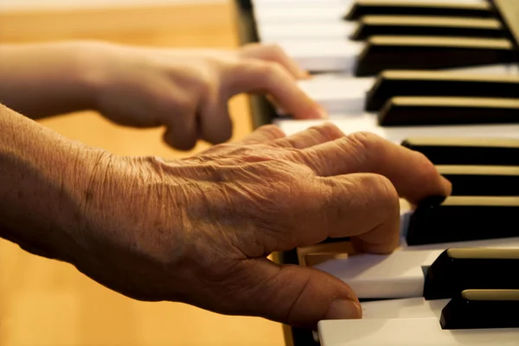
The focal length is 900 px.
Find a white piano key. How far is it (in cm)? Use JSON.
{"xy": [305, 31], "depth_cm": 49.9}
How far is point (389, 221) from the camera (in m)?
0.349
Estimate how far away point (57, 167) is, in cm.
33.1
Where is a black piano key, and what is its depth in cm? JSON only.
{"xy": [430, 54], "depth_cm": 46.8}
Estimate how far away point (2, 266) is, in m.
0.503
